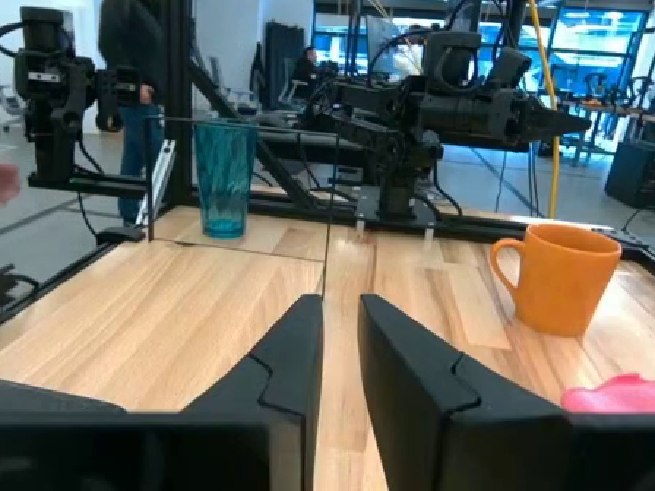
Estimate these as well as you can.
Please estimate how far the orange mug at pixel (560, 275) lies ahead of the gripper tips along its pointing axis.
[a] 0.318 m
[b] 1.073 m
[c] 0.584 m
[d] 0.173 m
a
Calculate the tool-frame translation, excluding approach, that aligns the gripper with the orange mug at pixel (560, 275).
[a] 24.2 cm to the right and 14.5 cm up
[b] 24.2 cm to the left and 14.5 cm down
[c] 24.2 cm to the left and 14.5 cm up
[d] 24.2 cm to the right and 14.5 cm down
d
